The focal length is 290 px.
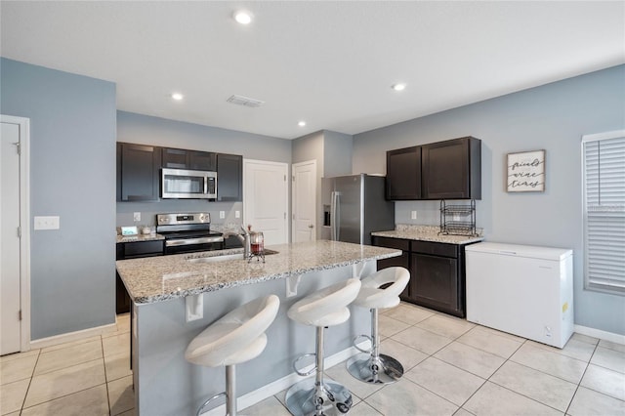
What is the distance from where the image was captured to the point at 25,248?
8.68 feet

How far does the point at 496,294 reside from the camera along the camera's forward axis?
3059 millimetres

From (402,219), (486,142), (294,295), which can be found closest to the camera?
(294,295)

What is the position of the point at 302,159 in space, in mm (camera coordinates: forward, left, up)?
(5410, 190, 896)

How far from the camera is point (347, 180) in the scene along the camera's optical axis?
442cm

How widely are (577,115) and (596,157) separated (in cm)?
46

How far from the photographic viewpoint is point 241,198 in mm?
4707

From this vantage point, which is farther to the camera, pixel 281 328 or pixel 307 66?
pixel 307 66

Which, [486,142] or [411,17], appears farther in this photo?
[486,142]

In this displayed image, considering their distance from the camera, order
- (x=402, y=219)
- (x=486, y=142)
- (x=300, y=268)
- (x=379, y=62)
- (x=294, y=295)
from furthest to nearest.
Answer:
(x=402, y=219)
(x=486, y=142)
(x=379, y=62)
(x=294, y=295)
(x=300, y=268)

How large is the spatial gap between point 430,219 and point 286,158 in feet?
9.32

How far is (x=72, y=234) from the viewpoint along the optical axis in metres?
2.83

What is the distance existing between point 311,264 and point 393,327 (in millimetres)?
1777

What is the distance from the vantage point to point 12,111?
2592 mm

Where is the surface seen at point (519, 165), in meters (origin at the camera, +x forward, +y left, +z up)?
(3.35, -2.37, 0.49)

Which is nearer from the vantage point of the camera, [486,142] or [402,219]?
[486,142]

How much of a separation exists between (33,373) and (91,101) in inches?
96.7

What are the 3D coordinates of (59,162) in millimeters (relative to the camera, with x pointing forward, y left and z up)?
(2775, 2408, 432)

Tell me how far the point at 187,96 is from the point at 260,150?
1935 mm

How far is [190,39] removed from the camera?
2.27m

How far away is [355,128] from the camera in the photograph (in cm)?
494

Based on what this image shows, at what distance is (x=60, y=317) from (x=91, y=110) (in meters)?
2.04

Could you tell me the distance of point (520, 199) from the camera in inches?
132
